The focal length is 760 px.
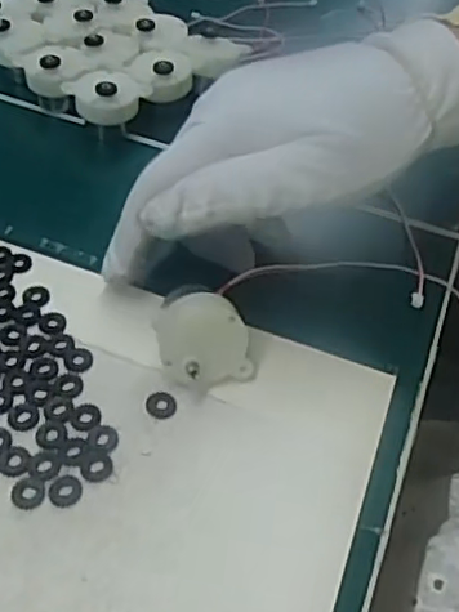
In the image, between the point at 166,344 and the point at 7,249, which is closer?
the point at 166,344

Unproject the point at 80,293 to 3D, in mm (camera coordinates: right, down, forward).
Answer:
(-61, -6, 311)

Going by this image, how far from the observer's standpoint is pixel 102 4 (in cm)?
42.8

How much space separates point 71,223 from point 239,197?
0.11 meters

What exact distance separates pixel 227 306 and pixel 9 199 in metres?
0.14

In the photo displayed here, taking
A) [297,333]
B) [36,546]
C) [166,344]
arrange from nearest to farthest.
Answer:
[36,546] → [166,344] → [297,333]

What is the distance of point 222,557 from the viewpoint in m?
0.24

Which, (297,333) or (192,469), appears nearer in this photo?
(192,469)

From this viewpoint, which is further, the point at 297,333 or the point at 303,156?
the point at 297,333

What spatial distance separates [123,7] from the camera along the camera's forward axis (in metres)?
0.43

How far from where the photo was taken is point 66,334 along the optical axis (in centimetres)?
29.6

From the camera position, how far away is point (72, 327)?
11.73 inches

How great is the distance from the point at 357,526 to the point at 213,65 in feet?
0.83

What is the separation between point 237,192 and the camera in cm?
26.0

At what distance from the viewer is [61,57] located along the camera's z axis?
15.34 inches

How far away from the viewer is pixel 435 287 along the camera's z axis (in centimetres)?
32.3

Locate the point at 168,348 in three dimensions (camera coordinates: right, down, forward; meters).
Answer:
(-0.022, 0.014, 0.272)

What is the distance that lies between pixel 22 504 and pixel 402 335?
0.15m

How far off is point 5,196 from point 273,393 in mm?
160

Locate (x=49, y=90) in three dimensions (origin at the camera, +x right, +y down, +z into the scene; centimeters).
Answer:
(-9.4, -11.2, 38.3)

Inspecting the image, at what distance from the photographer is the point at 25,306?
303 millimetres

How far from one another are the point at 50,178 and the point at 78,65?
0.07 m

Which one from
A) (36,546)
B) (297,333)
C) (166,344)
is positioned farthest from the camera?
(297,333)
